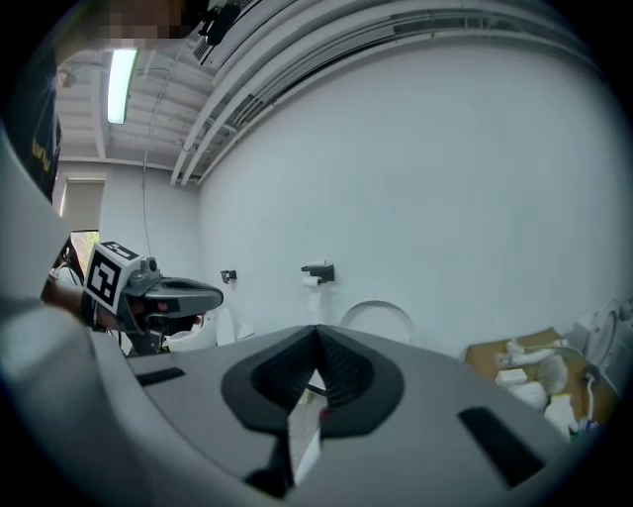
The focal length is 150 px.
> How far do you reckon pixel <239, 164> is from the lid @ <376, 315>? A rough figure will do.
1.74 m.
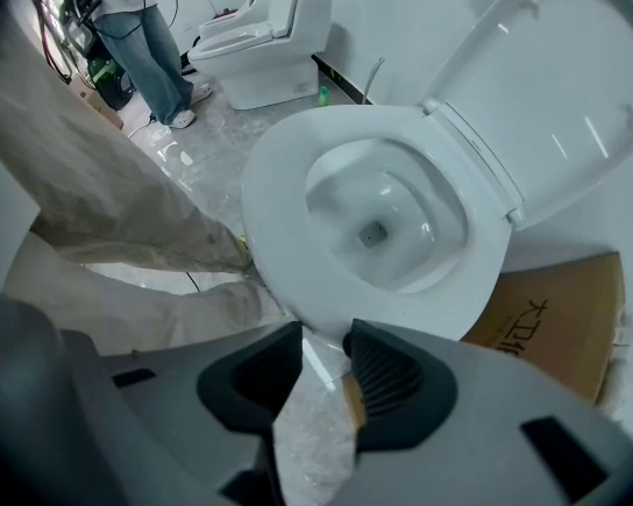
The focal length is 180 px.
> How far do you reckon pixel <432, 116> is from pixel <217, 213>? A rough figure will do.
0.88 m.
